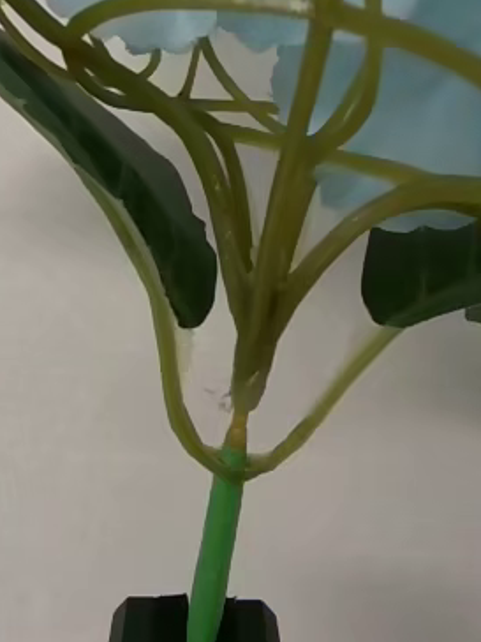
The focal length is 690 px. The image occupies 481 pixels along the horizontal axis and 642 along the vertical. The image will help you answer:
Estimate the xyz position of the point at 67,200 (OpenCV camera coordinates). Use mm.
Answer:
(-45, -32, 177)

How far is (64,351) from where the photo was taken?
0.185 meters

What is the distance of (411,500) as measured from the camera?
175 millimetres

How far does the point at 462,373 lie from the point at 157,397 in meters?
0.076

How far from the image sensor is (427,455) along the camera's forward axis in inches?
6.77

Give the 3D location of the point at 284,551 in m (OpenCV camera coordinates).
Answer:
(0.011, 0.059, 0.184)

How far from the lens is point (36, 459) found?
0.634 ft

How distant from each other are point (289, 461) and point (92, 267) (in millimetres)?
71

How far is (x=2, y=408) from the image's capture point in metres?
0.192

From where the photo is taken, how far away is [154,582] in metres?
0.193

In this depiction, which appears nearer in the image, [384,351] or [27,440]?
[384,351]

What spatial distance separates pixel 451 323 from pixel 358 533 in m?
0.058

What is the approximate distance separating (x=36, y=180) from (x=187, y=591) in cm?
11.8

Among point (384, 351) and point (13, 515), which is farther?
point (13, 515)

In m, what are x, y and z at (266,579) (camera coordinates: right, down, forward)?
(0.007, 0.068, 0.187)

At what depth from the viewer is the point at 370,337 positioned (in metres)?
0.164

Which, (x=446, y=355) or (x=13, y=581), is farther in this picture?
(x=13, y=581)

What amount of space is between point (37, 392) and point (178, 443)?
0.042 m

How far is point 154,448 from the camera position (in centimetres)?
18.6

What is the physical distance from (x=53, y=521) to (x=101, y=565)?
0.018 metres

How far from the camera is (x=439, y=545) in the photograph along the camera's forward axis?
17.6 cm
